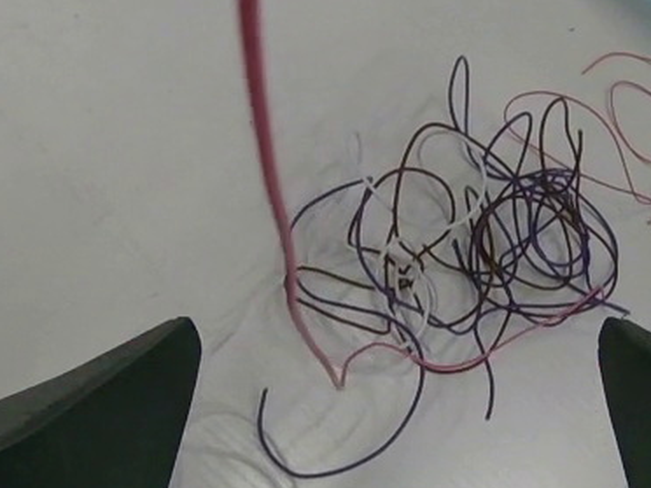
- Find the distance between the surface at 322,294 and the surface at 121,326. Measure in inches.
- 3.5 in
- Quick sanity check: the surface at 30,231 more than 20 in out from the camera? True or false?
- false
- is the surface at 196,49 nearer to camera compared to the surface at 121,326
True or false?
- false
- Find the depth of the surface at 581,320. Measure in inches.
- 13.6 in
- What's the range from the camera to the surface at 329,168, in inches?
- 13.8 in
